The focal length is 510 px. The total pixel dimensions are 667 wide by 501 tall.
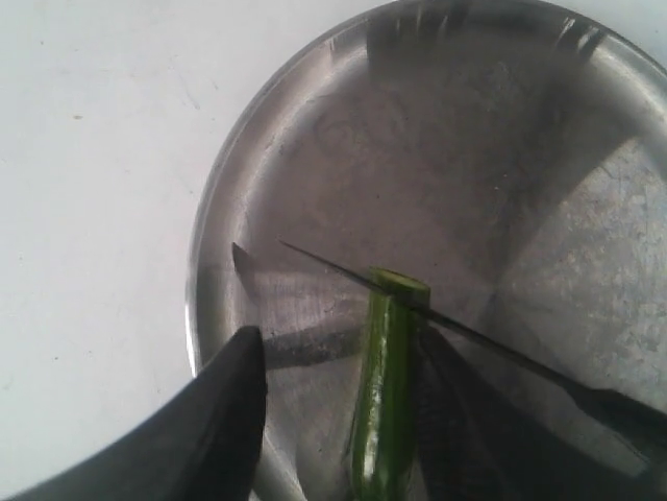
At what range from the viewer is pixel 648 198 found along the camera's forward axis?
0.25 metres

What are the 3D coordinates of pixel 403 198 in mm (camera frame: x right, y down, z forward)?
(32, -13, 230)

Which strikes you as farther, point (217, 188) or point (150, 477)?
point (217, 188)

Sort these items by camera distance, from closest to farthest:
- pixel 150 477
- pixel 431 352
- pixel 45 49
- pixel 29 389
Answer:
pixel 150 477, pixel 431 352, pixel 29 389, pixel 45 49

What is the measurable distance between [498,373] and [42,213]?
0.20 m

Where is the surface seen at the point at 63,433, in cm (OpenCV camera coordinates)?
(-10.1, 7.8, 19.5)

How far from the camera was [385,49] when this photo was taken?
23.5 centimetres

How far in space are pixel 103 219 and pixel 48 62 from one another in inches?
2.87

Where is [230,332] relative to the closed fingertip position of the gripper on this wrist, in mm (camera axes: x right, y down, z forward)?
(-42, 10, 87)

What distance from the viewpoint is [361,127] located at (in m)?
0.23

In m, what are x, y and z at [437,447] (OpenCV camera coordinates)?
(0.019, 0.040, 0.094)

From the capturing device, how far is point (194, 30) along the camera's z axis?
0.766ft

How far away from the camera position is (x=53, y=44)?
0.730 ft

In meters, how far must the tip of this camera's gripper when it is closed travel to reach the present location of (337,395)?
0.10

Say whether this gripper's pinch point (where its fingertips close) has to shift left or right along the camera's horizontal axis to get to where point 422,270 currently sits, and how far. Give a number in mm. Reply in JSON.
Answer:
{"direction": "right", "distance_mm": 38}

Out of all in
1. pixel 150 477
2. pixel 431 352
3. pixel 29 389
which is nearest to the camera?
pixel 150 477

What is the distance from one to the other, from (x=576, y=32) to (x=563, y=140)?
0.05m

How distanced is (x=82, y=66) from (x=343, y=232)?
5.22 inches

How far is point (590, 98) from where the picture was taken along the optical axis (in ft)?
0.83

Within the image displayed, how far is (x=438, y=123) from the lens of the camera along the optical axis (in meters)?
0.24

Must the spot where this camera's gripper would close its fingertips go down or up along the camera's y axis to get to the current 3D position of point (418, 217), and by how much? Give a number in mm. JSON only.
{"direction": "up", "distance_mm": 36}

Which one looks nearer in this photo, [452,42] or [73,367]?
[73,367]

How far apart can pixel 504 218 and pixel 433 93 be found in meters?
0.07

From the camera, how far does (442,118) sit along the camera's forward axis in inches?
9.41

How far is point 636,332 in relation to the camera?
0.24 metres

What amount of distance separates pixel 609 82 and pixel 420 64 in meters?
0.10

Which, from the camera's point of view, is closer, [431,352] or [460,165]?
[431,352]
